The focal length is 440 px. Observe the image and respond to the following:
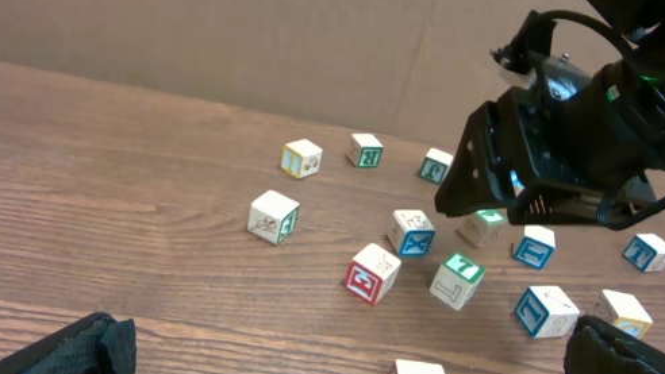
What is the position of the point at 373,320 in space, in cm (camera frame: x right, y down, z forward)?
(3.1, 9.9, 32.6)

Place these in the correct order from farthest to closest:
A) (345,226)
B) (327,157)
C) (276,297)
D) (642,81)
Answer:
(327,157) > (345,226) > (276,297) > (642,81)

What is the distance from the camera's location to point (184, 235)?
14.05 inches

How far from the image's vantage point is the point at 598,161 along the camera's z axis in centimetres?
24.0

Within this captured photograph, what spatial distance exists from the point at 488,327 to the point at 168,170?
324 mm

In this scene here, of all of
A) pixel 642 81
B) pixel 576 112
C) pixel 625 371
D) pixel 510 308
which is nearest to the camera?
pixel 625 371

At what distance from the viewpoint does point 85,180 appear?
0.389m

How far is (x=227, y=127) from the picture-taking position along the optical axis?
1.764 feet

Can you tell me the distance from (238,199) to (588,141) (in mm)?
294

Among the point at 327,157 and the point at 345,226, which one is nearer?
the point at 345,226

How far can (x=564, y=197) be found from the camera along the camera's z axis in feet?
0.858

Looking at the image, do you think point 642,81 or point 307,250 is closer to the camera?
point 642,81

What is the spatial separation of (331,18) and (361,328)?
1.302ft

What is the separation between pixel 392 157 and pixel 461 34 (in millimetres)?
182

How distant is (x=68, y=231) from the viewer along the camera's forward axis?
332 mm

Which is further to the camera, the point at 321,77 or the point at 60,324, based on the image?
the point at 321,77

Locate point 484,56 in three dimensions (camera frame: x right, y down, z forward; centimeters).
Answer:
(20.2, -17.4, 58.0)

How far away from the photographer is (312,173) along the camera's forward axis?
1.595 ft

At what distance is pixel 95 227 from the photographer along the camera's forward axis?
0.341 metres

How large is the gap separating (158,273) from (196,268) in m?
0.027

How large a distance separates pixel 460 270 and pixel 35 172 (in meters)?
0.372

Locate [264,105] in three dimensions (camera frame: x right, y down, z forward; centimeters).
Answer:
(-9.6, -11.4, 62.0)

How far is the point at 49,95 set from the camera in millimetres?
508
